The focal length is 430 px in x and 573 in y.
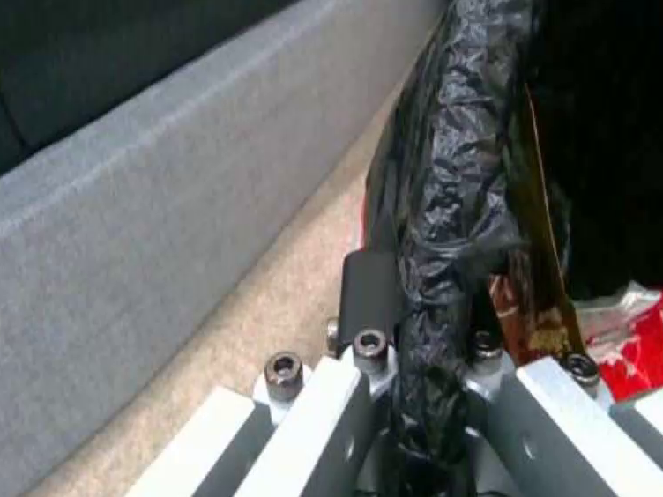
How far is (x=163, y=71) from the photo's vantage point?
0.369 meters

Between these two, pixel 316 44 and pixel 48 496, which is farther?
pixel 316 44

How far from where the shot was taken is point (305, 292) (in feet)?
1.540

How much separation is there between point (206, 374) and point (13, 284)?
0.166m

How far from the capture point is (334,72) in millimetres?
534

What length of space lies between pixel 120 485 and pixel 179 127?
22.7 cm

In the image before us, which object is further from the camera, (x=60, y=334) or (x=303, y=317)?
(x=303, y=317)

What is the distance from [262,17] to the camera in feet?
1.426

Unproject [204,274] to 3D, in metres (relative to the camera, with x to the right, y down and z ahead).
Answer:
(-0.125, 0.019, 0.434)

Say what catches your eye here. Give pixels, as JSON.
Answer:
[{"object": "gold-brown wrapper", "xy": [544, 301]}]

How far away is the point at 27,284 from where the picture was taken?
313mm

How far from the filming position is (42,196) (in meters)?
0.305

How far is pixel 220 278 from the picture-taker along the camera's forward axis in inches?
17.94

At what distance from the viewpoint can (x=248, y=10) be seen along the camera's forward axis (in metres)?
0.417

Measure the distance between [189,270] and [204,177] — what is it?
0.068 meters

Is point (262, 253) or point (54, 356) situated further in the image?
point (262, 253)

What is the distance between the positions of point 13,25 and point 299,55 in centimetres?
25.6

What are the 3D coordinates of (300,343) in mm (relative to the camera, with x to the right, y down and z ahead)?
(-30, 70, 431)
